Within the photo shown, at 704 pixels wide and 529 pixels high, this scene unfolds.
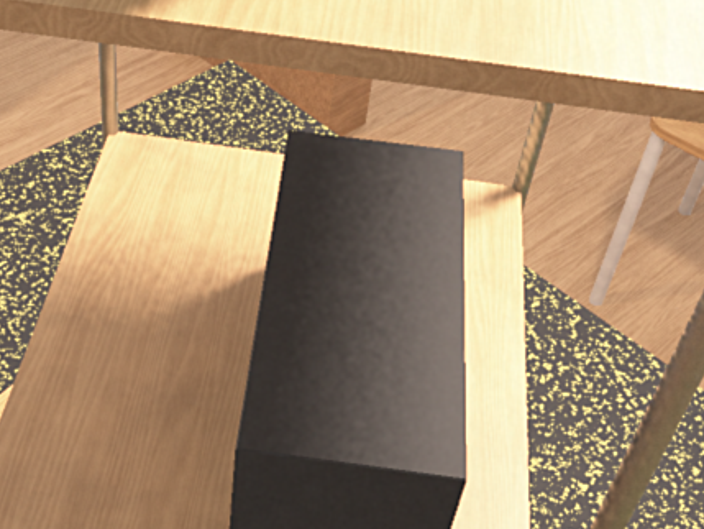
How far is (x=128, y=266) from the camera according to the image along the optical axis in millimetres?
642

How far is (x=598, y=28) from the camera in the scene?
0.303 m

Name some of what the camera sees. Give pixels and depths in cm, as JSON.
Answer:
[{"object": "box", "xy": [355, 373], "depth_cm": 48.0}]

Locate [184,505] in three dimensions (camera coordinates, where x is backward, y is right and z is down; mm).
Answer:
(-539, -78, 112)

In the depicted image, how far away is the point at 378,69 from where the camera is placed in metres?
0.291

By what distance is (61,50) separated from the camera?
2.777 m

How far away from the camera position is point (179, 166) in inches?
27.82

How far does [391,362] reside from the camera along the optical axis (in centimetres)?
48.7

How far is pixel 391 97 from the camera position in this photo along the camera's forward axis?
9.131 feet

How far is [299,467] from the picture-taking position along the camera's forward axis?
0.452 metres
